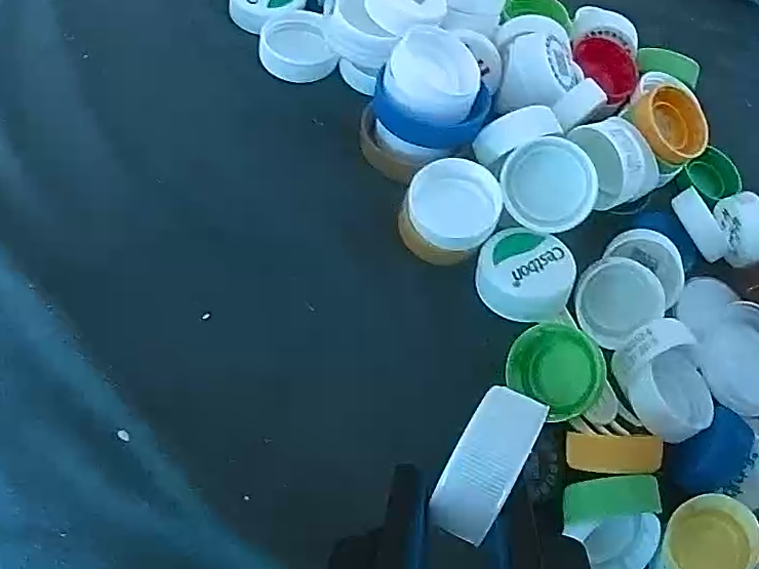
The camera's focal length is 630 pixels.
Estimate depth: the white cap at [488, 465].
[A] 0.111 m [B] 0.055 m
A
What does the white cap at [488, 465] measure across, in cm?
1.3 cm.
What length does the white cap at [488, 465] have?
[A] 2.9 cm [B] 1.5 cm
A
